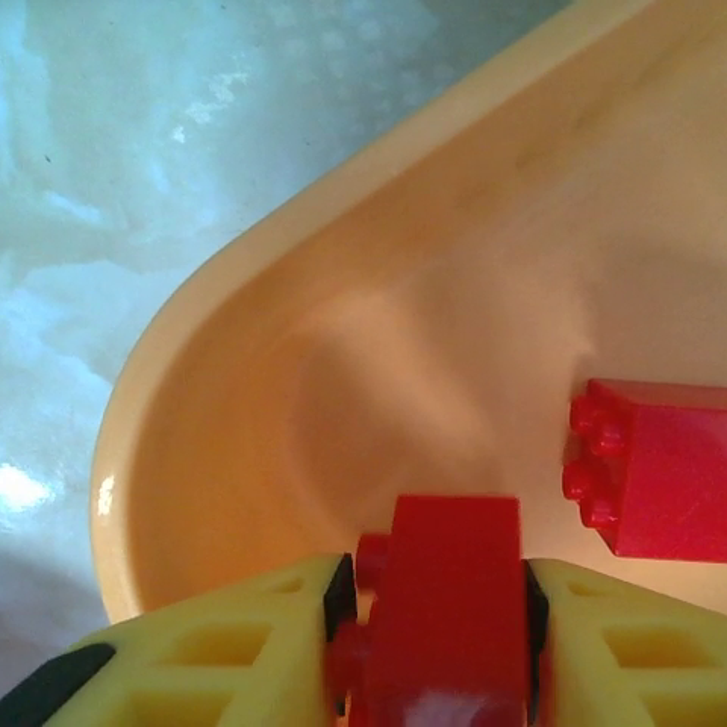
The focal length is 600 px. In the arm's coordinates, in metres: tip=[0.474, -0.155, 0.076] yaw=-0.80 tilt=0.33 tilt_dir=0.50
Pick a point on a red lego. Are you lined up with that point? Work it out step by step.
Red lego: pixel (439, 606)
Going straight down, the gripper lands at: (437, 585)
Error right in the image ≈ -0.001 m
Error up in the image ≈ 0.004 m
Image right, in the arm's axes = (cos(yaw), sin(yaw)) = (cos(-0.80), sin(-0.80)) = (0.697, -0.717)
Image up, in the arm's axes = (-sin(yaw), cos(yaw)) = (0.717, 0.697)
Move = error right · image right + error up · image up = -0.001 · (0.697, -0.717) + 0.004 · (0.717, 0.697) = (0.002, 0.004) m
Target = tip + move = (0.474, -0.155) + (0.002, 0.004) = (0.476, -0.151) m
Length of the move = √(0.002² + 0.004²) = 0.004 m
Lined up (within 0.02 m)? 0.004 < 0.02, so yes
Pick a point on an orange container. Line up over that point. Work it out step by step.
Orange container: pixel (185, 379)
Going straight down, the gripper lands at: (437, 585)
Error right in the image ≈ -0.037 m
Error up in the image ≈ 0.033 m
Image right, in the arm's axes = (cos(yaw), sin(yaw)) = (cos(-0.80), sin(-0.80)) = (0.697, -0.717)
Image up, in the arm's axes = (-sin(yaw), cos(yaw)) = (0.717, 0.697)
Move = error right · image right + error up · image up = -0.037 · (0.697, -0.717) + 0.033 · (0.717, 0.697) = (-0.002, 0.050) m
Target = tip + move = (0.474, -0.155) + (-0.002, 0.050) = (0.472, -0.105) m
Length of the move = √((-0.002)² + 0.050²) = 0.050 m
Lined up to begin with (within 0.02 m)? 0.050 ≥ 0.02, so no
